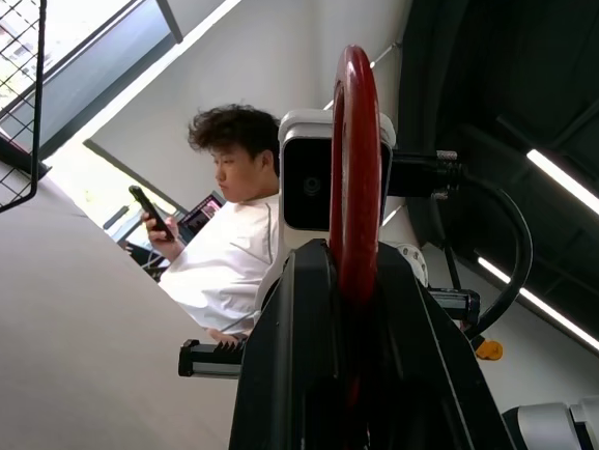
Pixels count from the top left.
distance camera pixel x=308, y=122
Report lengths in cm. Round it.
I'd say 17 centimetres.
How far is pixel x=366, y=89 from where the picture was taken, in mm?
Depth: 68 millimetres.
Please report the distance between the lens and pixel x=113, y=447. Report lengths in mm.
The depth is 244 millimetres.
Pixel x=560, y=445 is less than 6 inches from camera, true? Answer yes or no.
No
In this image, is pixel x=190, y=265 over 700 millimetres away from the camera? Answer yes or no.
Yes
